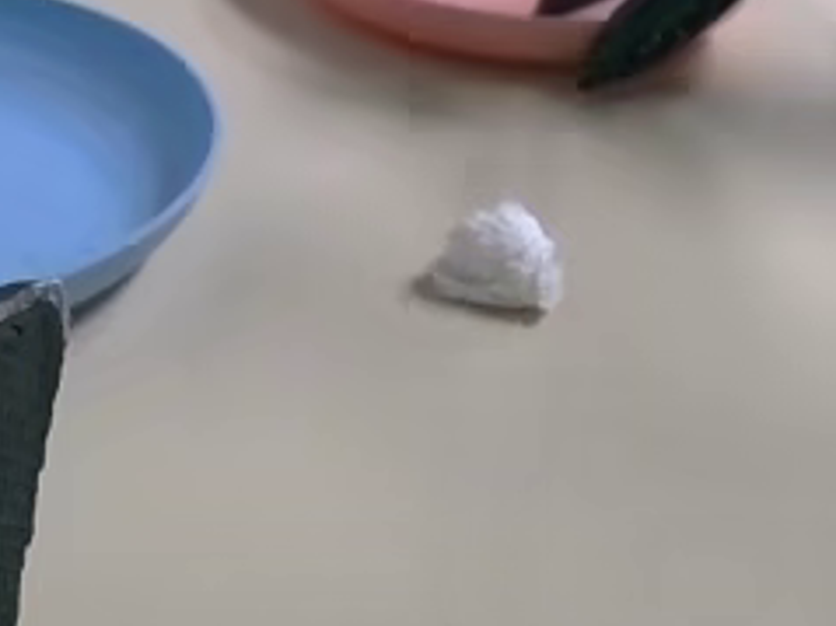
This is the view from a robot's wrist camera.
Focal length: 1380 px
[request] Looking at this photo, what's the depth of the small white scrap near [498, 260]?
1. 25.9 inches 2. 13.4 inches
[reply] 2. 13.4 inches
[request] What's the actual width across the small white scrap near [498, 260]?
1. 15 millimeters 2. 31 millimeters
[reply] 2. 31 millimeters
